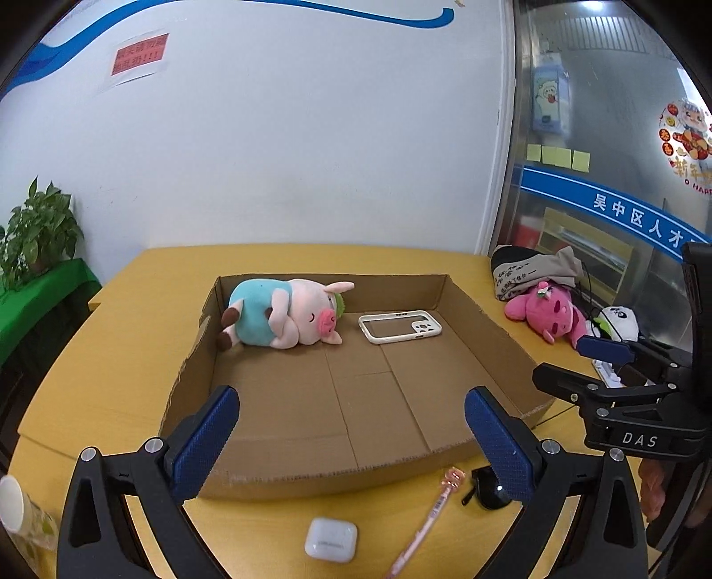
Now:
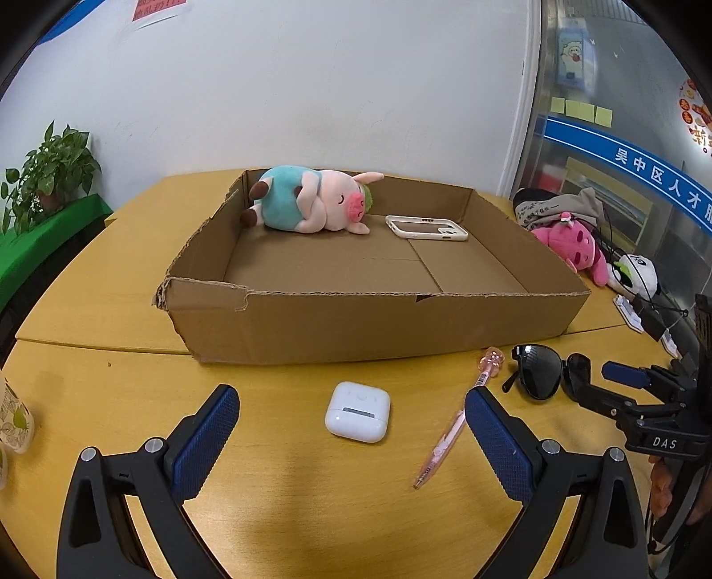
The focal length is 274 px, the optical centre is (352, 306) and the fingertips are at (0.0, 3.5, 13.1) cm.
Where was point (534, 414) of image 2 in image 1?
[490, 521]
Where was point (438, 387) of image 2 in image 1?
[401, 510]
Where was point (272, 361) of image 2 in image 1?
[256, 497]
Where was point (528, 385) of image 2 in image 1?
[484, 501]
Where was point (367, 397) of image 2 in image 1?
[337, 532]
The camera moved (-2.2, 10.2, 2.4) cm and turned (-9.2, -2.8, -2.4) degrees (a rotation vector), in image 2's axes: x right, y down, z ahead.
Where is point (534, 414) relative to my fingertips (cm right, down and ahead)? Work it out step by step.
In image 1: (490, 521)
Lens distortion: too large to triangulate
Estimated depth ≈ 20.3 cm
Right of the camera ≈ 17.2 cm
Down from the camera ≈ 10.2 cm
From the fingertips = (right, down, depth) - fingertips = (17.2, 10.2, 20.3) - (0.0, 3.5, 13.1) = (17.2, 6.7, 7.2) cm
Between the fingers? no
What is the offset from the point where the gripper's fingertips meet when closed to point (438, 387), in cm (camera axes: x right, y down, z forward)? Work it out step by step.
In image 1: (401, 510)
Lens distortion: too large to triangulate
Estimated depth ≈ 22.4 cm
Right of the camera ≈ 7.6 cm
Down from the camera ≈ 7.0 cm
From the fingertips = (right, down, depth) - fingertips = (7.6, 7.0, 22.4) - (0.0, 3.5, 13.1) = (7.6, 3.5, 9.3) cm
Between the fingers? no
